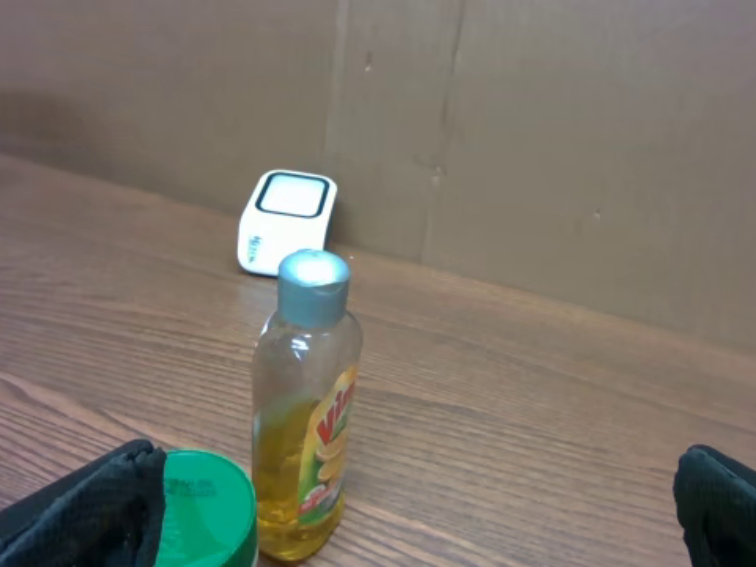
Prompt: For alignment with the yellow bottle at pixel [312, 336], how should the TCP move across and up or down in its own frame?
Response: left 0.052 m; down 0.043 m

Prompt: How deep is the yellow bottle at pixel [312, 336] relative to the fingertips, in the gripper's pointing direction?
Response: 0.121 m

